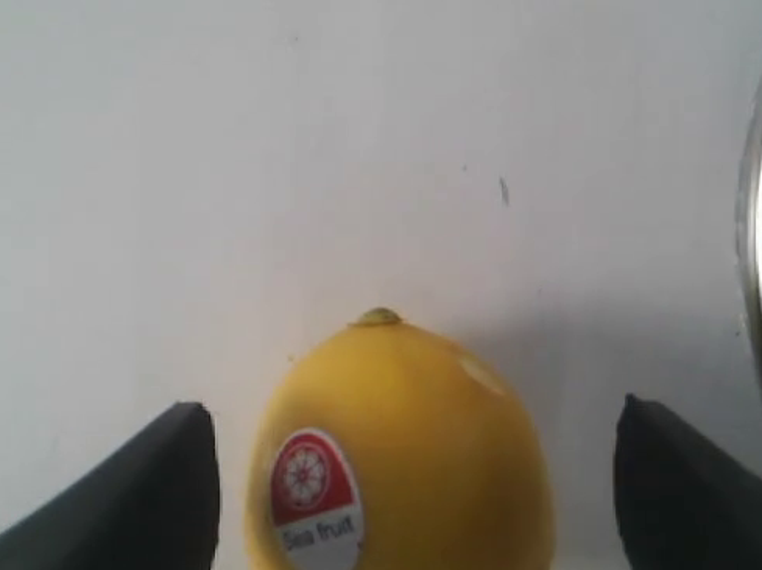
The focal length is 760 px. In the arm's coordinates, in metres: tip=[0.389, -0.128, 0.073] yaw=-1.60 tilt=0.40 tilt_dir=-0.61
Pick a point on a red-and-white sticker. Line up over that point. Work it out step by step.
Red-and-white sticker: pixel (318, 519)
Spot straight below the gripper: (412, 449)
Offset right in the image ~ -0.015 m
Offset up in the image ~ -0.010 m
Image right, in the arm's axes = (cos(yaw), sin(yaw)) = (cos(-1.60), sin(-1.60)) = (-0.029, -1.000)
Image up, in the arm's axes = (-sin(yaw), cos(yaw)) = (1.000, -0.029)
Move = offset right * image right + offset up * image up = -0.015 * (-0.029, -1.000) + (-0.010) * (1.000, -0.029) = (-0.010, 0.015) m
New position = tip + move = (0.389, -0.128) + (-0.010, 0.015) = (0.379, -0.113) m
Distance to move = sqrt((-0.010)**2 + 0.015**2) = 0.018 m
Lined up to begin with (within 0.02 m)? 0.018 < 0.02, so yes
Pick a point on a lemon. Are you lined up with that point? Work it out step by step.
Lemon: pixel (401, 524)
Spot straight below the gripper: (412, 449)
Offset right in the image ~ -0.003 m
Offset up in the image ~ -0.011 m
Image right, in the arm's axes = (cos(yaw), sin(yaw)) = (cos(-1.60), sin(-1.60)) = (-0.029, -1.000)
Image up, in the arm's axes = (-sin(yaw), cos(yaw)) = (1.000, -0.029)
Move = offset right * image right + offset up * image up = -0.003 * (-0.029, -1.000) + (-0.011) * (1.000, -0.029) = (-0.011, 0.003) m
New position = tip + move = (0.389, -0.128) + (-0.011, 0.003) = (0.378, -0.125) m
Distance to move = sqrt((-0.011)**2 + 0.003**2) = 0.011 m
Lined up (within 0.02 m)? 0.011 < 0.02, so yes
